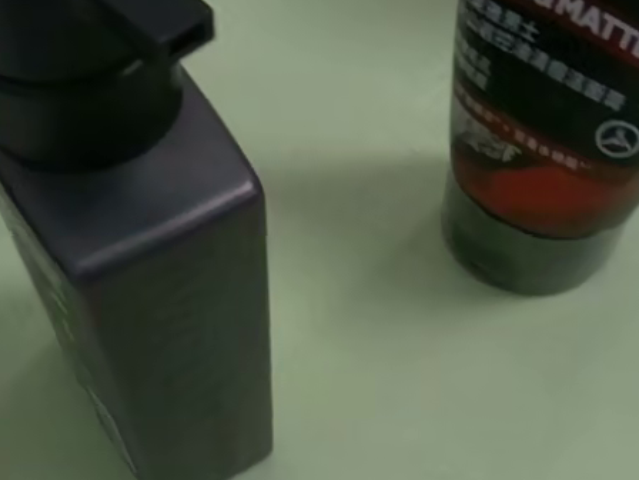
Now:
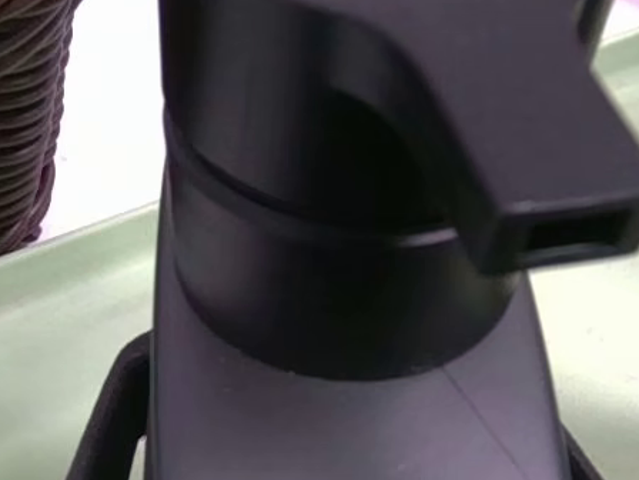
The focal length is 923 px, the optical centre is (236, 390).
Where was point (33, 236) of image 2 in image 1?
out of view
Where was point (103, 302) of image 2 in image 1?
out of view
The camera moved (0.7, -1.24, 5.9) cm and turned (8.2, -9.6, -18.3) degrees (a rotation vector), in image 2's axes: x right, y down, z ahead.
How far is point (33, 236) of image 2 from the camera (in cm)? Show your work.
Match in image 1: out of view, so can't triangulate
Depth by eye: about 24.5 cm
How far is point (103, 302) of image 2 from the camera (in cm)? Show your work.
Match in image 1: out of view, so can't triangulate
Depth by eye: about 23.1 cm
